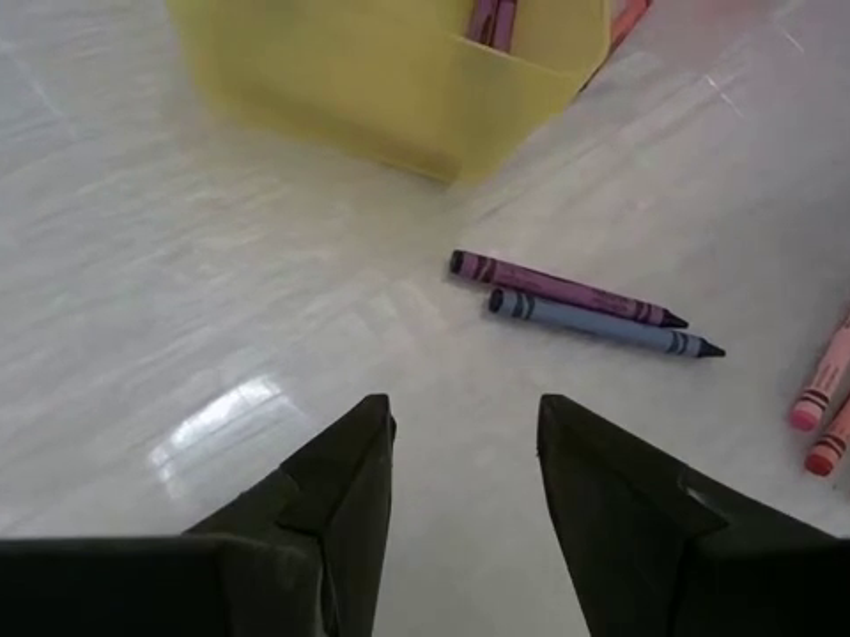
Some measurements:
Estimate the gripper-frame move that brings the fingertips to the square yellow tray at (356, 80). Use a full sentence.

In the tool frame, the square yellow tray at (356, 80) is offset from the fingertips by 0.027 m to the left, 0.066 m up and 0.091 m forward.

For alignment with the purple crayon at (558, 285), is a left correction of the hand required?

No.

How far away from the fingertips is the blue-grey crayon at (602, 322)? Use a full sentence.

Distance from the claw tips to the blue-grey crayon at (602, 322) is estimated at 0.109 m.

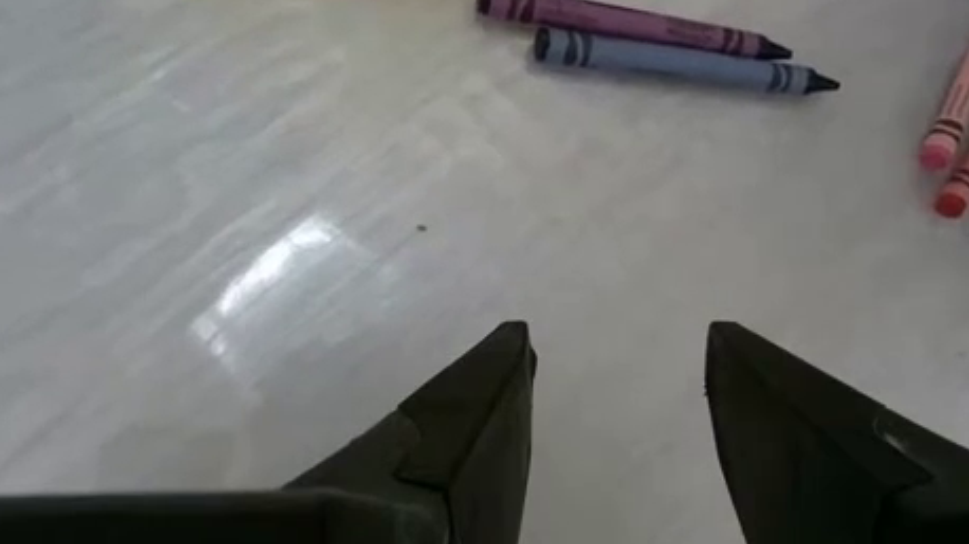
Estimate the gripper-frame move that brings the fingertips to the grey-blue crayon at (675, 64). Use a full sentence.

In the tool frame, the grey-blue crayon at (675, 64) is offset from the fingertips by 0.022 m to the right, 0.036 m up and 0.094 m forward.

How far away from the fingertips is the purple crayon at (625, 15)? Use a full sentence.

Distance from the claw tips to the purple crayon at (625, 15) is estimated at 0.108 m.

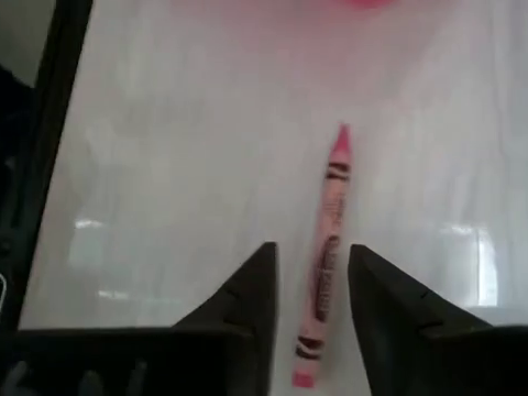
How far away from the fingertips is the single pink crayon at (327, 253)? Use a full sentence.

Distance from the claw tips to the single pink crayon at (327, 253) is estimated at 0.023 m.

